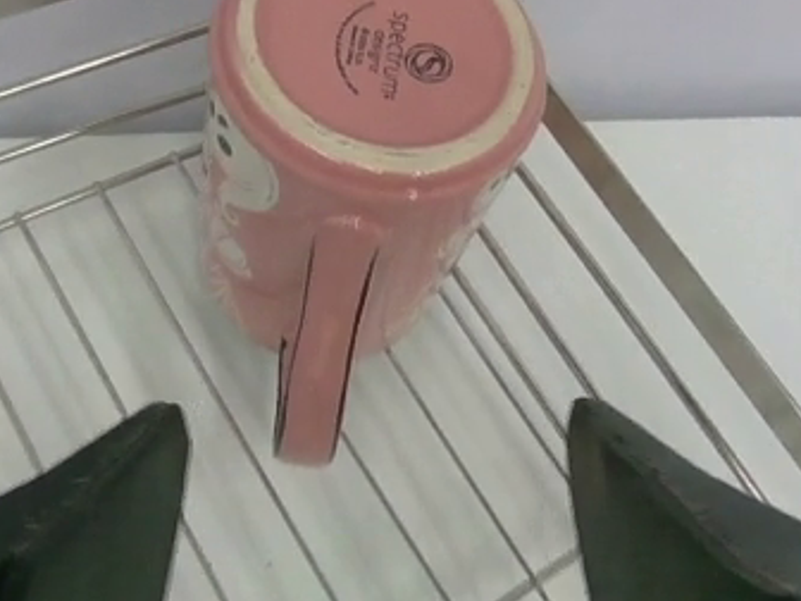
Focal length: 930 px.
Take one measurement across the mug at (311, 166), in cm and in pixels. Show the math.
True size: about 7.9 cm
Edges: (210, 104), (458, 257)
Size in pixels = sqrt((458 - 210)^2 + (257 - 104)^2) = 291 px
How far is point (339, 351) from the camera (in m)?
0.242
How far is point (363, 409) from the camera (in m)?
0.334
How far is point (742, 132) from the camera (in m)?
0.441
